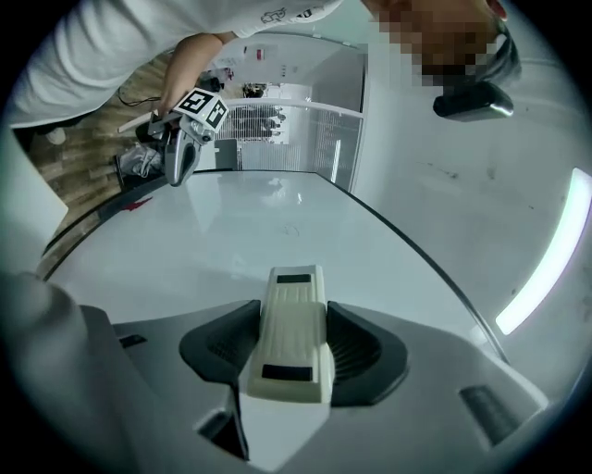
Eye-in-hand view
Q1. Which is the far one, the surface at (266, 176) or the surface at (331, 114)?
A1. surface at (331, 114)

Q2. How far does the surface at (254, 243) sit from the surface at (211, 147), in centimeters? Leave out the unit.
A2. 147.1

Q3. Assess if the surface at (321, 359) is at a larger distance from the camera than the surface at (211, 147). Answer yes or no.
A3. No

Q4. I'd like the distance from the camera to the surface at (254, 243). (Unit: centimeters) Leave out the unit.
A4. 21.4

Q5. Estimate the camera's range to the surface at (176, 271). (Unit: centimeters) Leave out the unit.
A5. 15.1

Q6. how far away is the surface at (321, 359) from the surface at (266, 176)
(Unit: centimeters) Leave out the unit.
A6. 73.7

